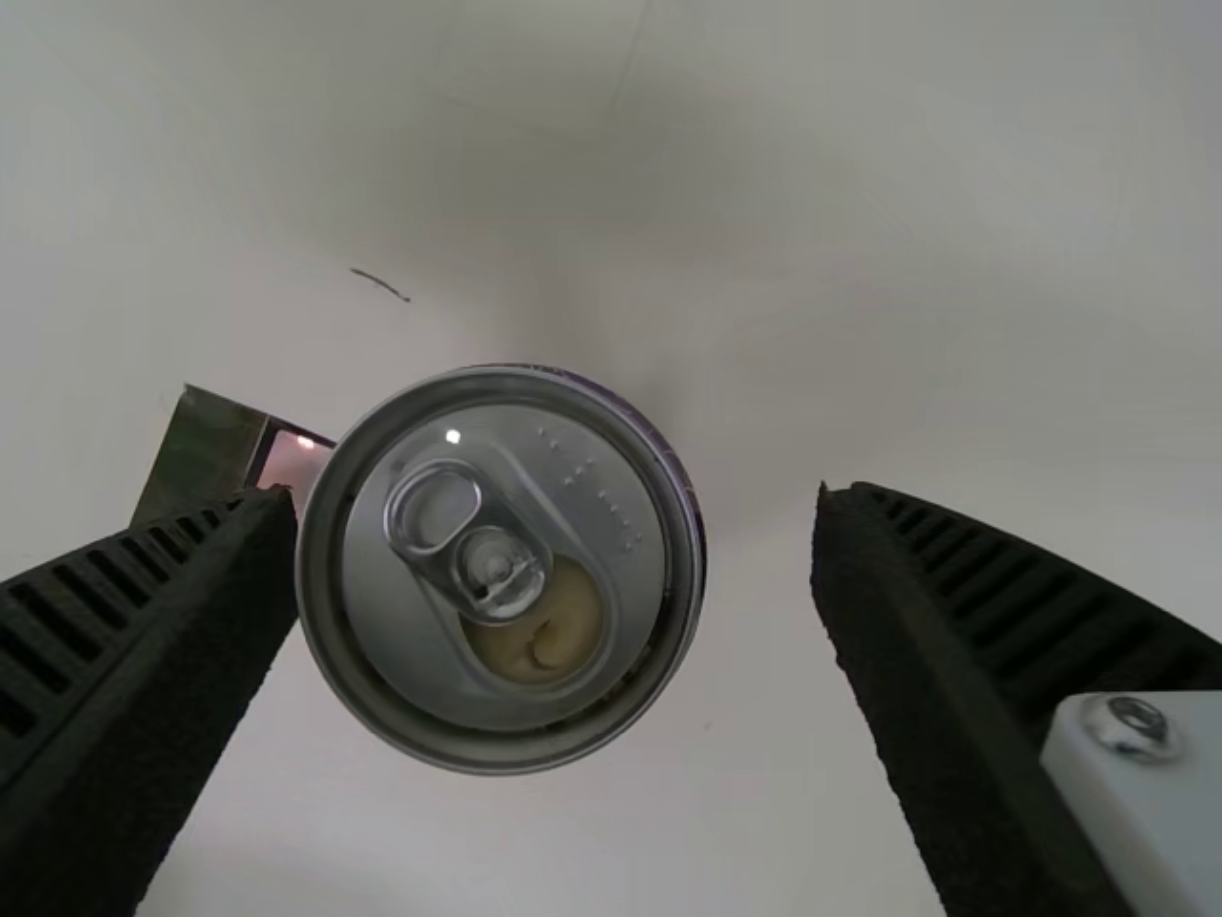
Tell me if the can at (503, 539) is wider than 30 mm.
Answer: yep
